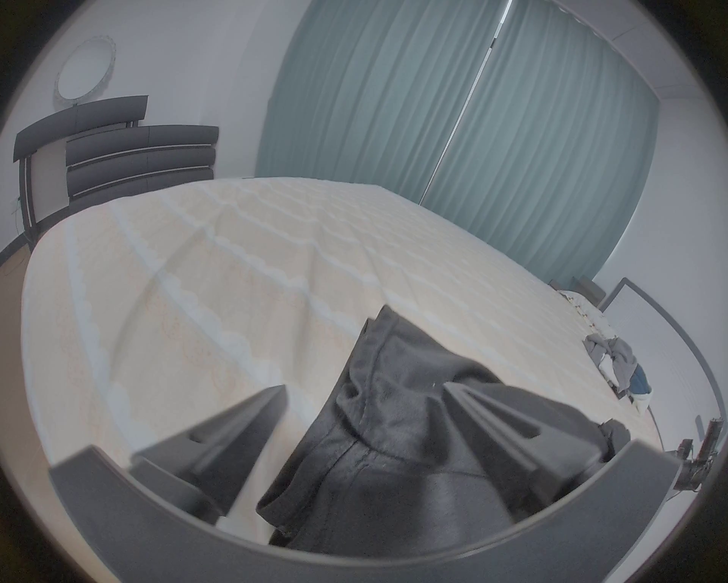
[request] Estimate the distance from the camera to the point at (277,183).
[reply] 43.1 centimetres
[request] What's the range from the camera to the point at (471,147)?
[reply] 105.4 centimetres
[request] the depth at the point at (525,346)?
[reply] 24.9 centimetres
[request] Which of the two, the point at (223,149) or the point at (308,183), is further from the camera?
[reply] The point at (223,149)
